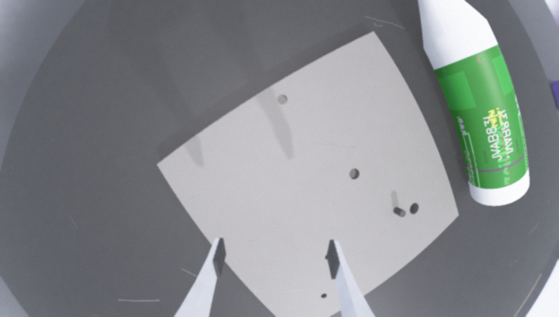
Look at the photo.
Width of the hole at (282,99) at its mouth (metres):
0.006
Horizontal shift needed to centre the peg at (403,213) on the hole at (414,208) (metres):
0.017
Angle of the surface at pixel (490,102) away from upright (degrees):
45
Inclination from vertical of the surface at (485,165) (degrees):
15
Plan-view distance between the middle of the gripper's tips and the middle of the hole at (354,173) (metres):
0.060
